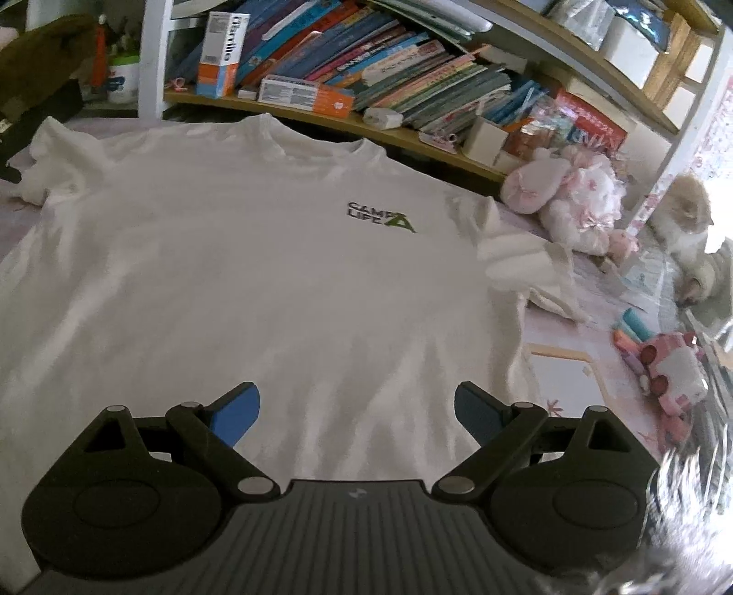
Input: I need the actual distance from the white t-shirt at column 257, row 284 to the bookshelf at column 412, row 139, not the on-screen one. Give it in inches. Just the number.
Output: 14.9
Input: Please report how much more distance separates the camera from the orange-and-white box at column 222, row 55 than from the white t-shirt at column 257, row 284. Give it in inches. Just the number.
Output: 4.0
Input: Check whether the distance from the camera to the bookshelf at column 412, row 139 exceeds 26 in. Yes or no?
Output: no
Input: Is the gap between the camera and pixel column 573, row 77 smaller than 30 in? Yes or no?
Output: yes
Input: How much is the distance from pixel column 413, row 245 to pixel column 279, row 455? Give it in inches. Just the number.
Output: 9.7
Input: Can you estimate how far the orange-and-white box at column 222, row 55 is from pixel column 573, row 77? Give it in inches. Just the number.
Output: 22.4
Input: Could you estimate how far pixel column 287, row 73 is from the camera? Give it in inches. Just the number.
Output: 17.3
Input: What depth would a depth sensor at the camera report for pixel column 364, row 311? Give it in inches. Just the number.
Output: 10.5
